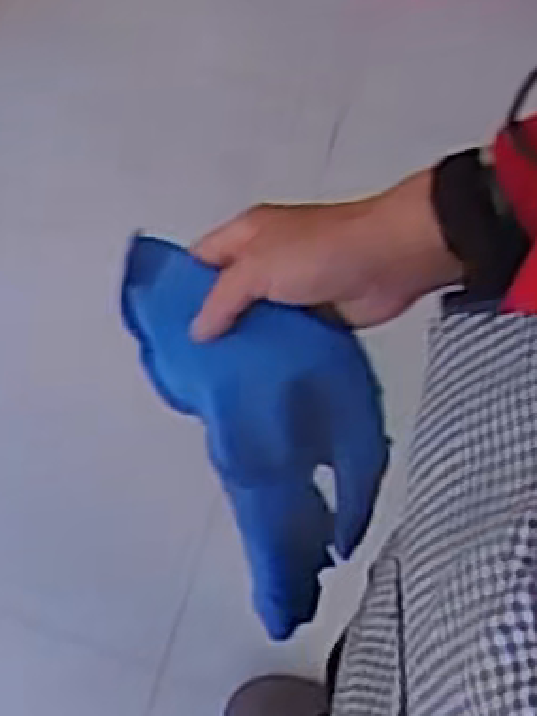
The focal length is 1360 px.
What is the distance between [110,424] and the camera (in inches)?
65.17

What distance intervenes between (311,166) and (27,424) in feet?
1.772

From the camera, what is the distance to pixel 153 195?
1811mm

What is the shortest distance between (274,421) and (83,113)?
3.551ft

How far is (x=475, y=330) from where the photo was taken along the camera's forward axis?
433mm

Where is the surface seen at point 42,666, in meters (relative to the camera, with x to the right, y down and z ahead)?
(-0.244, 0.330, 1.493)

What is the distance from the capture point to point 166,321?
2.419 feet

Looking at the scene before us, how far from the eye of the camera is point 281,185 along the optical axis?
6.140 ft

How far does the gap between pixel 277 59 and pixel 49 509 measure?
2.193 ft

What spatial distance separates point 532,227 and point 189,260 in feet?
0.619

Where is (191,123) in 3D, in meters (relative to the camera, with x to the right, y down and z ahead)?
(-0.101, -0.310, 1.789)

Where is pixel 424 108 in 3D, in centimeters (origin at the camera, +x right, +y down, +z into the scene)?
(21.7, -34.6, 189.4)

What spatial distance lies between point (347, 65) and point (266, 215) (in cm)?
119.2

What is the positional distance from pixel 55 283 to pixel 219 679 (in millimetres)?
520

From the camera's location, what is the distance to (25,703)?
4.907ft

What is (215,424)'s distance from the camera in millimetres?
739

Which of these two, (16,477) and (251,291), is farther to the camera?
(16,477)

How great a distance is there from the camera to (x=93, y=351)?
1669 mm

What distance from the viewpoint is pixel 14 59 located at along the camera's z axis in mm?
1706
